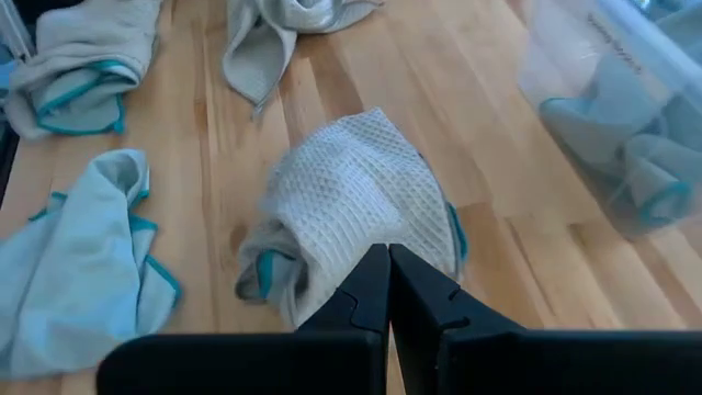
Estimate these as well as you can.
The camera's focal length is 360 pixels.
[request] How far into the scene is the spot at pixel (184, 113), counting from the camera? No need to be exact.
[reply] 0.42 m
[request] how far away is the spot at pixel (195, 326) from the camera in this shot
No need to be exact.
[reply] 0.30 m
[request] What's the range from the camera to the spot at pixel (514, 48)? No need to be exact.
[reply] 0.42 m
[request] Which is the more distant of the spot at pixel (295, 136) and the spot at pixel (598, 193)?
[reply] The spot at pixel (295, 136)
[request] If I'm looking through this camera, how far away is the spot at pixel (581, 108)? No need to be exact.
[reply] 0.31 m
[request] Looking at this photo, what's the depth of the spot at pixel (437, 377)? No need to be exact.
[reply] 0.06 m
